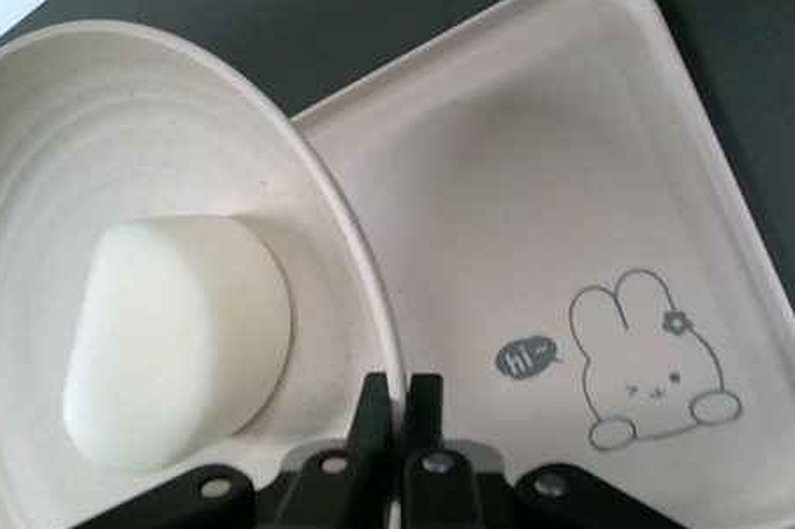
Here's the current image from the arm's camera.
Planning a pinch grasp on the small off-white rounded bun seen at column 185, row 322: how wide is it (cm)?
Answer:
5.6
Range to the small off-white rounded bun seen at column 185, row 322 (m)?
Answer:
0.171
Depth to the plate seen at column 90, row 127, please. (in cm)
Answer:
20.2
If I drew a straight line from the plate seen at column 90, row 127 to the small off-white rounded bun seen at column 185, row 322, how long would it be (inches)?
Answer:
2.9
